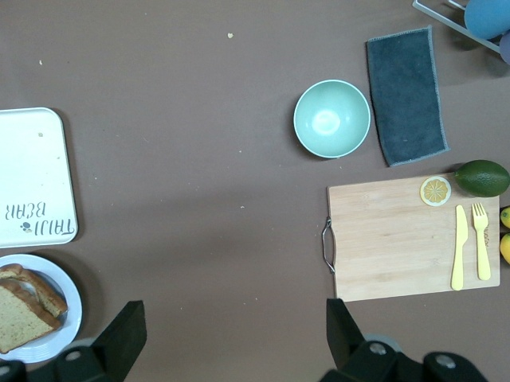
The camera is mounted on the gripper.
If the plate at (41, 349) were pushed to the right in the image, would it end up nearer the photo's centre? yes
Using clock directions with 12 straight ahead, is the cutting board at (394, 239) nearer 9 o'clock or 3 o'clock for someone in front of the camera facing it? 9 o'clock
